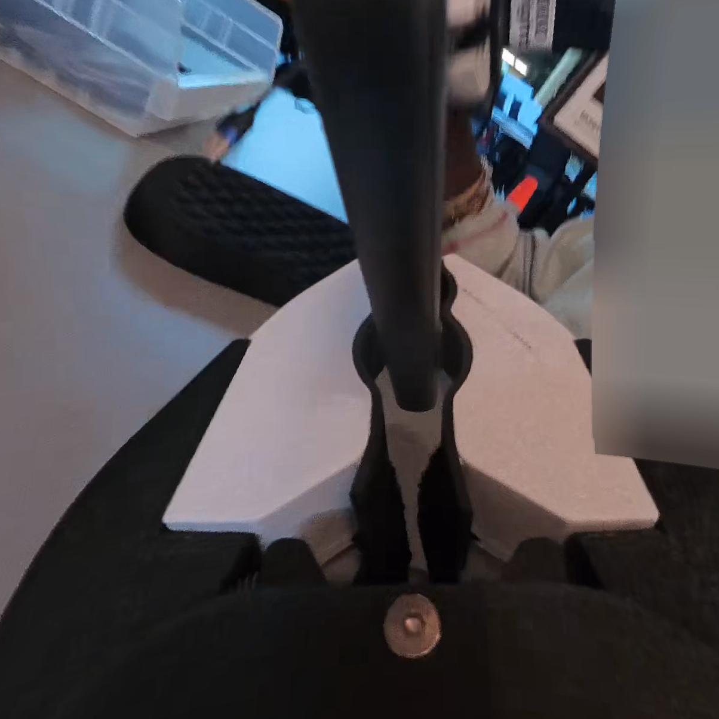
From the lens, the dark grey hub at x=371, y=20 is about 3.5 centimeters away.
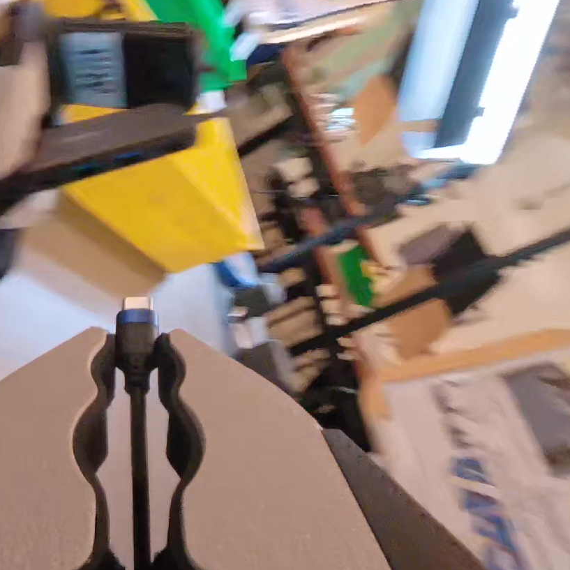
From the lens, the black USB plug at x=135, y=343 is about 13.2 centimeters away.
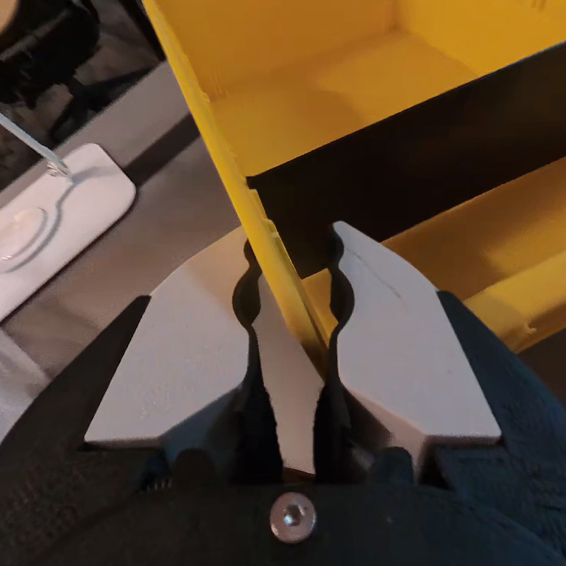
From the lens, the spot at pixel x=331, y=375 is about 7.5 centimeters away.
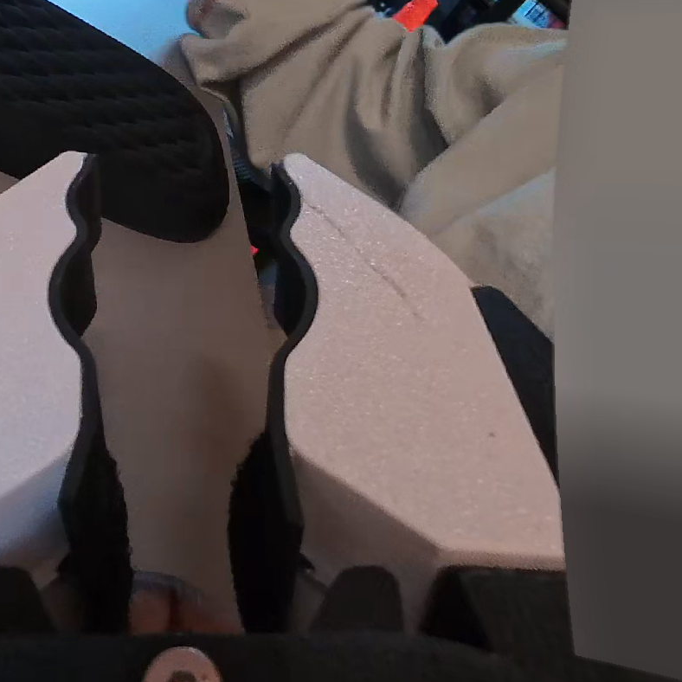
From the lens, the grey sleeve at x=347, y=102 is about 40.4 centimeters away.
